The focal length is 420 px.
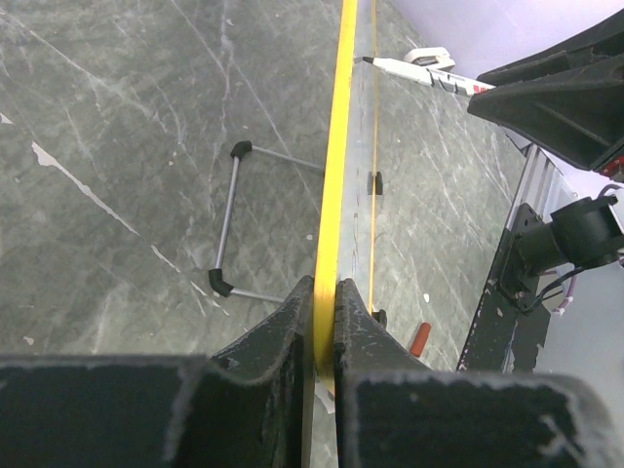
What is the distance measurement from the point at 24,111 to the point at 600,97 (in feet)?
1.267

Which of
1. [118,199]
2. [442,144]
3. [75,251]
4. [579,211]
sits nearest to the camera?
[75,251]

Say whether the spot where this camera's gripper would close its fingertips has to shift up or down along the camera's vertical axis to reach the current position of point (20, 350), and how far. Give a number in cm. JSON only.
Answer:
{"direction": "down", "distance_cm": 5.5}

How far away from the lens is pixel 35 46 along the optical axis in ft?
1.171

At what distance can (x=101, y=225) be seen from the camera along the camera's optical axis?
329mm

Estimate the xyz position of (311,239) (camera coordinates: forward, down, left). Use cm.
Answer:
(42.5, 0.5, -0.1)

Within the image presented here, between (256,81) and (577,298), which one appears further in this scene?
(577,298)

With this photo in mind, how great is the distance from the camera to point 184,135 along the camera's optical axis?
0.395m

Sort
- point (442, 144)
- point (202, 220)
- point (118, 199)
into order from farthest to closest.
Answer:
point (442, 144)
point (202, 220)
point (118, 199)

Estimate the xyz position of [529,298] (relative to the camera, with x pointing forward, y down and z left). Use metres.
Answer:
(0.570, 0.092, -0.309)

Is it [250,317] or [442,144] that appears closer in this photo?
[250,317]

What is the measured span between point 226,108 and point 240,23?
5.06 inches

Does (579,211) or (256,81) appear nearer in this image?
(256,81)

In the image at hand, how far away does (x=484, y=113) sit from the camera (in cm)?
24.3

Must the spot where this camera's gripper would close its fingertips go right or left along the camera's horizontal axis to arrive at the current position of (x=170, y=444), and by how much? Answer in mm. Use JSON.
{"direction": "left", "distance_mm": 17}

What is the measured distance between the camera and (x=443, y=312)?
19.06 inches

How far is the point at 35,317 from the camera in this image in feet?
0.941

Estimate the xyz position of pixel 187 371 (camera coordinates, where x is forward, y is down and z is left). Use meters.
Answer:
(0.035, 0.011, 0.010)

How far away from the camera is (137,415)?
3.3 centimetres

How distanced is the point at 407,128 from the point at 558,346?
0.383 metres

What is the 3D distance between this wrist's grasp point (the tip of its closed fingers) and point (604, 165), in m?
0.189

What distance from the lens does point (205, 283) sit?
0.352m

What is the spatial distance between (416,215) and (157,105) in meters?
0.316

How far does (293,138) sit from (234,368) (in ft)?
1.347

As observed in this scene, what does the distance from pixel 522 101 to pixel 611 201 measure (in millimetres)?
373

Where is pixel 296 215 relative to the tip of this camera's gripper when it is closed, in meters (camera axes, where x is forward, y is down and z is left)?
(0.276, -0.036, 0.020)

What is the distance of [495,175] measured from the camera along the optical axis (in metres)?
0.664
